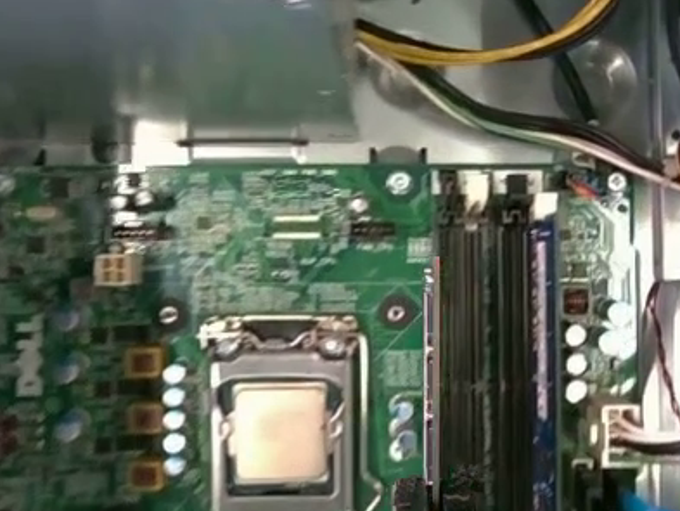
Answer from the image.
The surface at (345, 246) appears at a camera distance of 22.9 cm.
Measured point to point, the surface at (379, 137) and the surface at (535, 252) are 6.8 cm apart.
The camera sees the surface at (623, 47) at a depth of 23.4 cm.
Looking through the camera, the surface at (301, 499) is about 22.6 cm away.
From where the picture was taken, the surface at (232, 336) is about 22.8 cm away.
